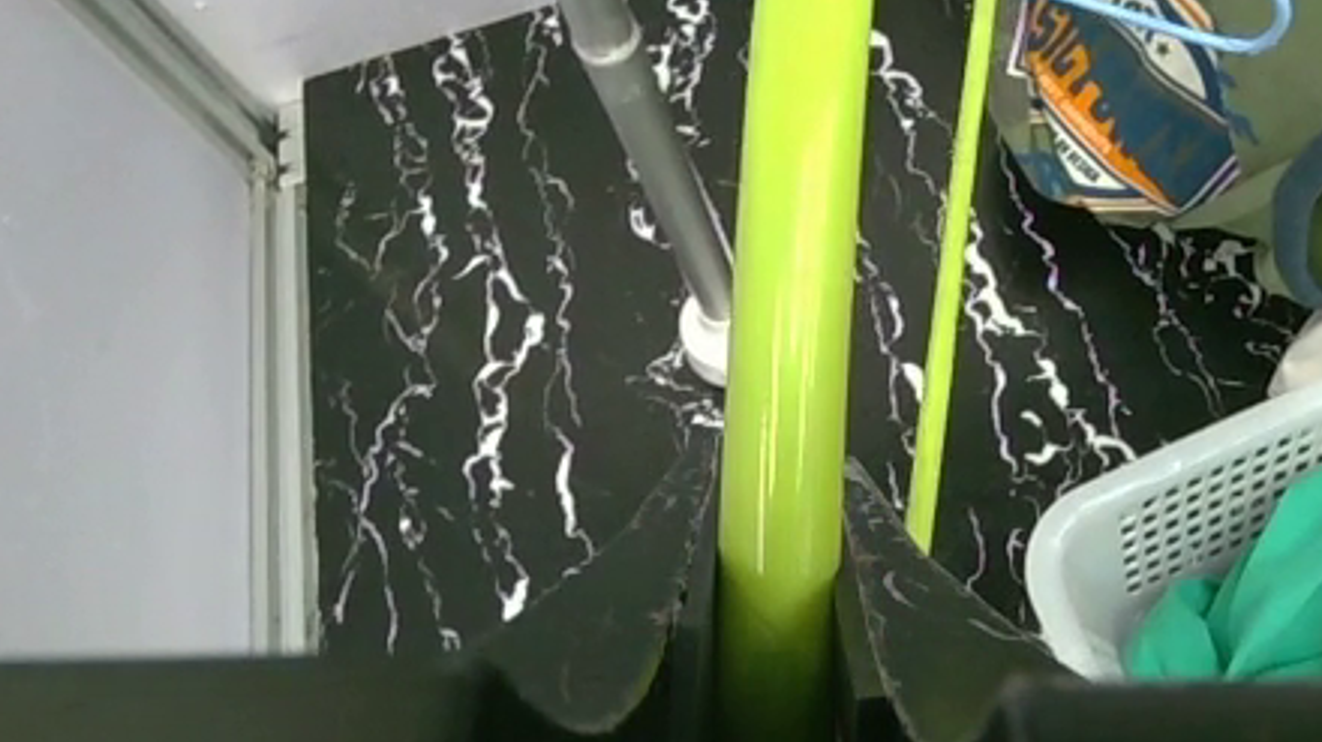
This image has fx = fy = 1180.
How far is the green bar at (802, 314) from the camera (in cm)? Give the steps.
Real span ≈ 1.0 cm
Edge pixels: (735, 310), (849, 317)
Apparent span = sqrt((849 - 735)^2 + (317 - 310)^2) = 114 px
Distance = focal length * real span / apparent span = 1180 * 1.0 / 114 = 10.4 cm
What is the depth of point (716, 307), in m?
0.60
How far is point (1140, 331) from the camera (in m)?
0.62
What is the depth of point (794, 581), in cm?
10.0
